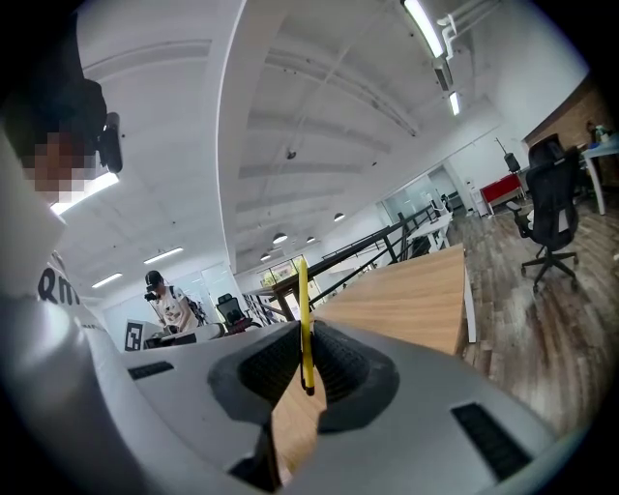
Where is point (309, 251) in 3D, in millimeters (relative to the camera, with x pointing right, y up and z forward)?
(76, -111, 8823)

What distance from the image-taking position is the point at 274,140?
8.659 feet

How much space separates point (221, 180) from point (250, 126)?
68.45 inches

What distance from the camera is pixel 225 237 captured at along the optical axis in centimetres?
265.4

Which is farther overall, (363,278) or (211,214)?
(211,214)

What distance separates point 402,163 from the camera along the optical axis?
15.491ft

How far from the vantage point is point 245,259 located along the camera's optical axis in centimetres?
701.7

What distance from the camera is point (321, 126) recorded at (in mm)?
2672

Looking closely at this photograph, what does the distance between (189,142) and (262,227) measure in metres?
4.465

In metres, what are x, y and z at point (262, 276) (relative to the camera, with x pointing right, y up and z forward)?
(-2.412, -1.412, 7.374)

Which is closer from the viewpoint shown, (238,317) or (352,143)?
(238,317)

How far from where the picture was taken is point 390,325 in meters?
0.424

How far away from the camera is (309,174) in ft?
14.546

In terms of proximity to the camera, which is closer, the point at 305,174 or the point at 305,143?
the point at 305,143

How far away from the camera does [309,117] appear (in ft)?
7.667

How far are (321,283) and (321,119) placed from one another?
8.522 metres

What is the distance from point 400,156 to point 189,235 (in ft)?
27.354

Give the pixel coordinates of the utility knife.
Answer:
[304, 324]
